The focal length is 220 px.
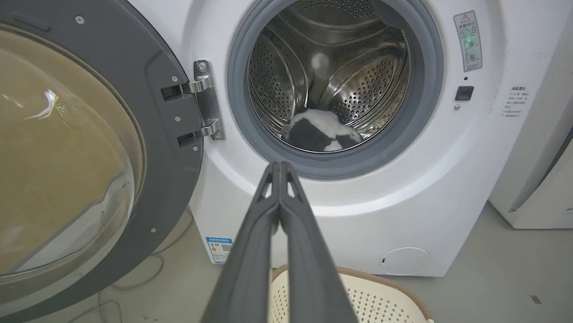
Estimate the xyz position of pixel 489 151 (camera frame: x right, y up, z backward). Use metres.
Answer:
(0.342, 0.007, -0.349)

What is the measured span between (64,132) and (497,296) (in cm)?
87.0

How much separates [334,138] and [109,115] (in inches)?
18.57

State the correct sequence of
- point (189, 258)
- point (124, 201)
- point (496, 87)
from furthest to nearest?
point (189, 258) → point (496, 87) → point (124, 201)

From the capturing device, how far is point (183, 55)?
1.103 feet

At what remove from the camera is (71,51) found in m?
0.229

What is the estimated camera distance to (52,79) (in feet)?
0.603

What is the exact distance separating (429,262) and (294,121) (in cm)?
47.6

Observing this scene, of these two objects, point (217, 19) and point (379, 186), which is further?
point (379, 186)

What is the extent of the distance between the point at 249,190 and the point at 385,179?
0.274m

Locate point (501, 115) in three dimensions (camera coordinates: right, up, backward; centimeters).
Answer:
(33.3, 6.3, -31.7)

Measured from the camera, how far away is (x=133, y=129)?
0.944 ft

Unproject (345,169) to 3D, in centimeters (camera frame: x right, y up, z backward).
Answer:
(12.0, -2.6, -42.3)

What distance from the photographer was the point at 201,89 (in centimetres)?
35.0

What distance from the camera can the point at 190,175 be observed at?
0.373m

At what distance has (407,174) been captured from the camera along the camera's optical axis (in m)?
0.411

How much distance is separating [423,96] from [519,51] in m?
0.127

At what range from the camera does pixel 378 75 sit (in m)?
0.659

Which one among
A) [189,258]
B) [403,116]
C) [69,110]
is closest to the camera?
[69,110]

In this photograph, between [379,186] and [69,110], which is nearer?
[69,110]

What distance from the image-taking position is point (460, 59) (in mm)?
306

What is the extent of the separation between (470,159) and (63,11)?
0.589 meters

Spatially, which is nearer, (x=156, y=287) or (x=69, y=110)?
(x=69, y=110)
